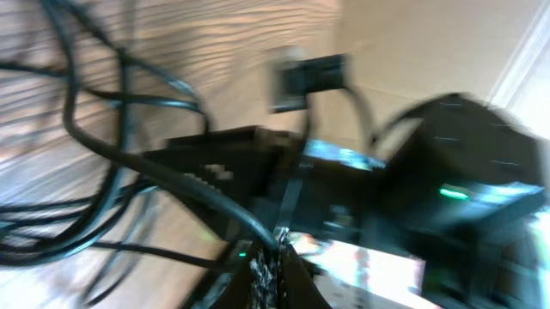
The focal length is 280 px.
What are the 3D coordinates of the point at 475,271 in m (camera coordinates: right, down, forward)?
(0.122, 0.071, 0.168)

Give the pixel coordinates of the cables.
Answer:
[94, 147]

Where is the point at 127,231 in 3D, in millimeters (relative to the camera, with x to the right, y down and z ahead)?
(-135, 69, 252)

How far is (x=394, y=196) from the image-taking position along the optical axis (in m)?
0.16

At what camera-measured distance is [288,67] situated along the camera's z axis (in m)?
0.17

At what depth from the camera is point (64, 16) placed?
152 millimetres

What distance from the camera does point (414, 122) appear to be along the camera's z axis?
0.486ft

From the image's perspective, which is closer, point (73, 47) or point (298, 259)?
point (298, 259)

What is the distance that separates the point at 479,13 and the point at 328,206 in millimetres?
678

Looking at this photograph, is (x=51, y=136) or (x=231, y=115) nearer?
(x=51, y=136)

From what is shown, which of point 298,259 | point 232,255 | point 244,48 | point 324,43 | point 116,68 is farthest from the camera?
point 324,43

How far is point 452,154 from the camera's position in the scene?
12.7 centimetres

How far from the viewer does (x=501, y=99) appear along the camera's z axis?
0.66 metres

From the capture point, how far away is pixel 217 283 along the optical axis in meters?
0.43

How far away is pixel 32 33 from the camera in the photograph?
14.2 centimetres

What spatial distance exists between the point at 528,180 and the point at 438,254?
8.1 centimetres

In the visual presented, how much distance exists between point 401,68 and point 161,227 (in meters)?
0.69

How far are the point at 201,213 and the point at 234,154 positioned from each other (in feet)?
0.15
